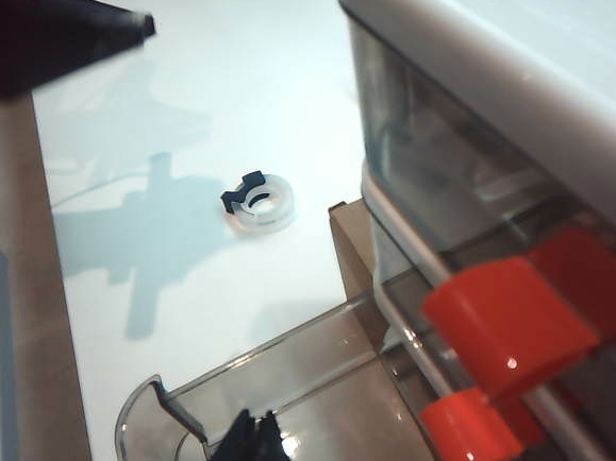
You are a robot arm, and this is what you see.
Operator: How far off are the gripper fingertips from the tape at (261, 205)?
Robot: 305 millimetres
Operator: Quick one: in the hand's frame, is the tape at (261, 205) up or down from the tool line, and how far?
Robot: down 97 millimetres
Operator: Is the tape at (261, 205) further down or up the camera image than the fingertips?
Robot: up
